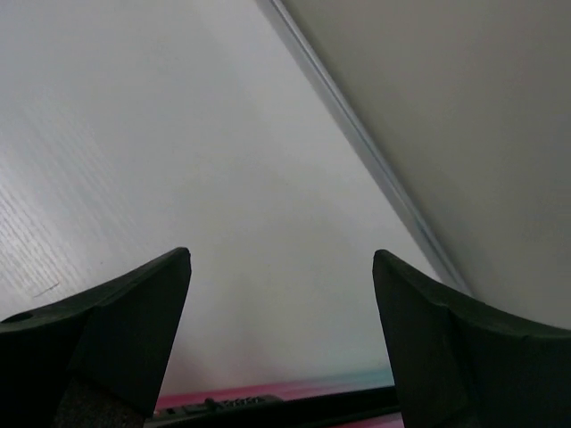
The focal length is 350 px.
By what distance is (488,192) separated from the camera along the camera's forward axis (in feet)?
1.313

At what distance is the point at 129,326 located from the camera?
9.5cm

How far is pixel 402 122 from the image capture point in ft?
1.388

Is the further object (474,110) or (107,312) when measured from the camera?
(474,110)

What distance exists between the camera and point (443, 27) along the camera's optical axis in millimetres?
336

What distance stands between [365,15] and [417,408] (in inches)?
15.56

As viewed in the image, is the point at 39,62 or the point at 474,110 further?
the point at 474,110

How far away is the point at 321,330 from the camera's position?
1.124 feet

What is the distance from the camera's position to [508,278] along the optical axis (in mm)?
450

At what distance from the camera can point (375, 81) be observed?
417mm

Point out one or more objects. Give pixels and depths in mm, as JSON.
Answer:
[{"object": "luggage", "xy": [268, 397], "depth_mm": 291}]

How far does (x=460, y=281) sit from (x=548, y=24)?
312 millimetres

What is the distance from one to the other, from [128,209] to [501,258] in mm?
431

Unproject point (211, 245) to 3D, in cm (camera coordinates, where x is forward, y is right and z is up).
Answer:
(30.4, -7.1, -3.0)

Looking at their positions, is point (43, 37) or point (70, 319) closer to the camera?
point (70, 319)

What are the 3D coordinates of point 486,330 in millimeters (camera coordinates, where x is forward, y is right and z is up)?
(65, 36, -22)

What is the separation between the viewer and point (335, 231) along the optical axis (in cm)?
37.7

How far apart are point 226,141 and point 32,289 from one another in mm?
191
